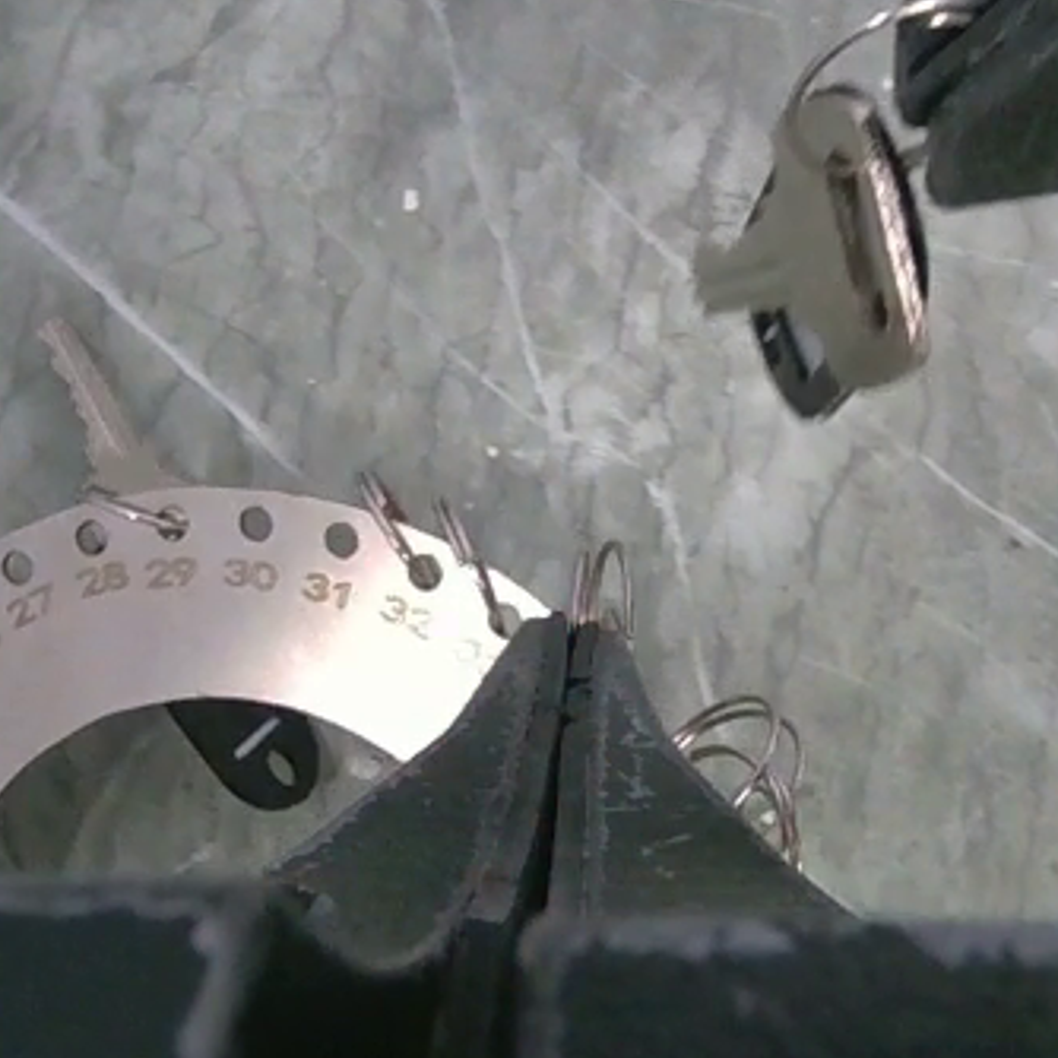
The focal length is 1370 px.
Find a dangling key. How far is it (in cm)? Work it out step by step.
Location: (837, 264)
Opposite edges: (773, 166), (877, 387)
Size in pixels = sqrt((877 - 773)^2 + (387 - 166)^2) = 244 px
Actual size ≈ 2.0 cm
Distance from the camera = focal length * actual size / size in pixels = 1370 * 2.0 / 244 = 11.2 cm
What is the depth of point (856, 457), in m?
0.246
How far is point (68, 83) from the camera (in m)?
0.238
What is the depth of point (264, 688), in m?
0.176
